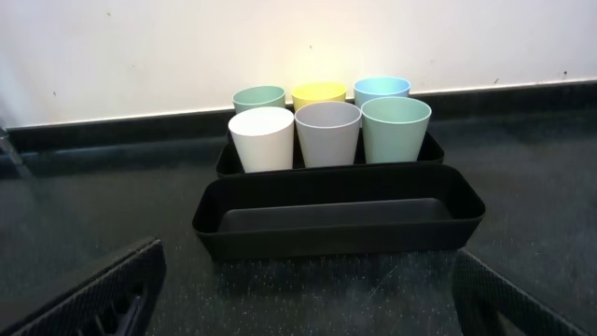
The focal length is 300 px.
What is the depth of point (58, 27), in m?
0.44
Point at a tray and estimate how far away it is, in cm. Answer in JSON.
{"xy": [407, 206], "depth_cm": 33.4}
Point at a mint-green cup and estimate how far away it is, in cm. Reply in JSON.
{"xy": [396, 116], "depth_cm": 37.0}
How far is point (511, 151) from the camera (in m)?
0.41
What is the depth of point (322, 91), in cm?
46.4
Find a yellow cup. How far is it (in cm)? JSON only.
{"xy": [322, 91], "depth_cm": 46.4}
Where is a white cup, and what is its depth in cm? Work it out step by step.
Pixel: (268, 152)
Edges: (234, 141), (293, 136)
Span in pixels = √((293 − 234)² + (141 − 136)²) = 59 px
Physical span ≈ 6.5 cm
Depth = focal length × physical span / span in pixels = 300 × 6.5 / 59 = 33.1 cm
